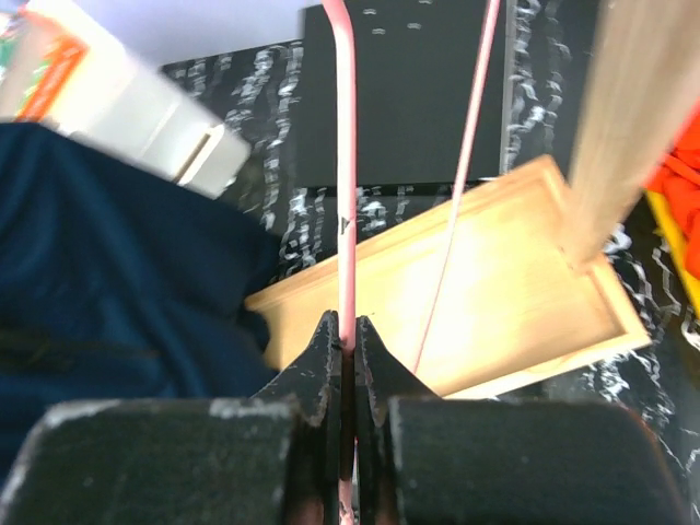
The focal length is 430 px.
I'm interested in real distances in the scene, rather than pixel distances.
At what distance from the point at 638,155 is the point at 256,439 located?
22.3 cm

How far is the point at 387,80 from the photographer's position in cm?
61.5

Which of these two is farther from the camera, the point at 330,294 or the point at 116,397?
the point at 330,294

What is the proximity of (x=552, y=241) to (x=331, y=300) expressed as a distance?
0.308 meters

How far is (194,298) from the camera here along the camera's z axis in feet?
1.629

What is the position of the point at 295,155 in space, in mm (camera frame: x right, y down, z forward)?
(-93, -177, 679)

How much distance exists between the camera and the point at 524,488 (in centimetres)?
3.0

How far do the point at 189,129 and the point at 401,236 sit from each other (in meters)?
0.384

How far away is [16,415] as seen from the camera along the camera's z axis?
1.019ft

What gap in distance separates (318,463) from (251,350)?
0.545 meters

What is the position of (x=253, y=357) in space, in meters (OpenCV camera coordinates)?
(-0.135, 0.120, 0.571)

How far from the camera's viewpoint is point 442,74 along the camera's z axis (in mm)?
584

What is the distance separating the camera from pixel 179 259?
19.10 inches

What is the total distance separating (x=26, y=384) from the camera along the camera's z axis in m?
0.325

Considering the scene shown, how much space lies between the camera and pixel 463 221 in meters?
0.575

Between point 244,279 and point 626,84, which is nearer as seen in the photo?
point 626,84

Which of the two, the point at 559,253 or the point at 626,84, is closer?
the point at 626,84
